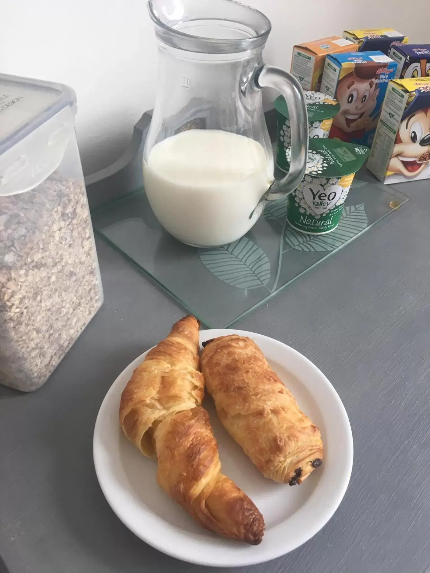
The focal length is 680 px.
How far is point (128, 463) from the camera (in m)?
0.473
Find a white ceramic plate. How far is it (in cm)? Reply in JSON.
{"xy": [265, 493], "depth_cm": 46.5}
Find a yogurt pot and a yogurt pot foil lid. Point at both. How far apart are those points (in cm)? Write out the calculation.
Yogurt pot: at (324, 184), depth ≈ 61.9 cm
Yogurt pot foil lid: at (332, 157), depth ≈ 63.8 cm
Offset in the image plane ≈ 3.0 cm
Depth offset = 63.8 - 61.9 = 1.9 cm
Distance = sqrt(offset in the image plane^2 + depth offset^2) = sqrt(3.0^2 + 1.9^2) = 3.6 cm
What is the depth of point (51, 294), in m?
0.506
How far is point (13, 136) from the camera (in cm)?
44.6
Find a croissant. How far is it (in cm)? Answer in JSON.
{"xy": [184, 436], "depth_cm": 45.5}
